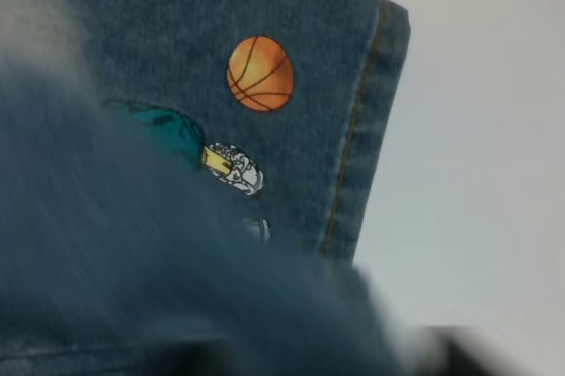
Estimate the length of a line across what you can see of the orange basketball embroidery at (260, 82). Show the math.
Physical size ≈ 2.7 cm
Opposite edges: (260, 36), (260, 110)
Apparent size = 110 - 36 = 74 px
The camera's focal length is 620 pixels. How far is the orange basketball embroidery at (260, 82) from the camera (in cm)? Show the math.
Depth = focal length · physical size / apparent size = 620 · 2.7 / 74 = 22.6 cm
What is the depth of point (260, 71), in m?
0.23
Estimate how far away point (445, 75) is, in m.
0.27
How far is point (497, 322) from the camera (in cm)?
29.7
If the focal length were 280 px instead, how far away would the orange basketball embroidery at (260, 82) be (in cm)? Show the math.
Depth = focal length · physical size / apparent size = 280 · 2.7 / 74 = 10.2 cm
